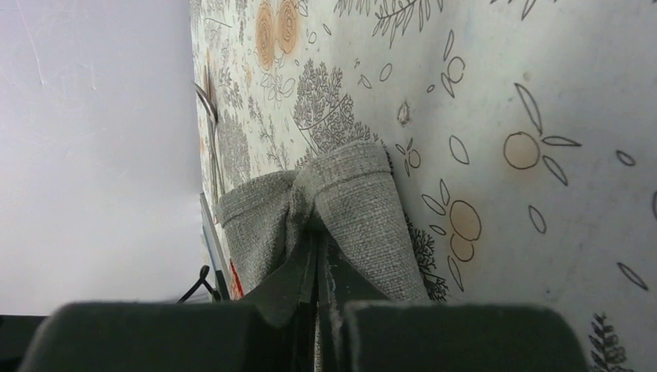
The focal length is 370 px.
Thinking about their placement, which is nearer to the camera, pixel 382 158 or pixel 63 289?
pixel 382 158

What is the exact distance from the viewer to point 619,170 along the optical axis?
0.062m

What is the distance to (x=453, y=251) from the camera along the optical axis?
10.0 cm

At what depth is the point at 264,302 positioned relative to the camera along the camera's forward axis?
0.251 ft

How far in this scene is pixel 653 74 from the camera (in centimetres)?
5.7

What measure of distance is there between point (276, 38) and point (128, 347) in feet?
0.657

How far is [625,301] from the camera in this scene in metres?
0.063

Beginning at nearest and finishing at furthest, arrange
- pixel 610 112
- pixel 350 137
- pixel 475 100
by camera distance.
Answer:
pixel 610 112 → pixel 475 100 → pixel 350 137

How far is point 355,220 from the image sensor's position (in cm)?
11.1

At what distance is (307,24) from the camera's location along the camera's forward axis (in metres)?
0.167

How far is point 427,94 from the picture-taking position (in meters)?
0.102

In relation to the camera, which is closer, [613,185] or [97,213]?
[613,185]

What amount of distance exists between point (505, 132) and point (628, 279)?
0.035 metres

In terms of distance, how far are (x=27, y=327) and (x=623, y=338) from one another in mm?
148

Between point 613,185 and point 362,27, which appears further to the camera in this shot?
point 362,27

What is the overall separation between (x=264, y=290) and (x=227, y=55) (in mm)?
292

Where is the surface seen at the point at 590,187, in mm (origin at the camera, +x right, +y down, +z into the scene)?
(47, 0, 67)

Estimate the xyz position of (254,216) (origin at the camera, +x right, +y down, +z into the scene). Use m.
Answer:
(-0.027, 0.011, 0.137)

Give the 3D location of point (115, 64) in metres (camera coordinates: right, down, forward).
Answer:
(-0.326, -0.185, 0.559)

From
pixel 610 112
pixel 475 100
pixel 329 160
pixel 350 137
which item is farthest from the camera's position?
pixel 350 137

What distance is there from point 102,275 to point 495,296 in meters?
0.828

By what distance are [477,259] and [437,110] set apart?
40 mm

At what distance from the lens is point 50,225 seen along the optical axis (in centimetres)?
63.8
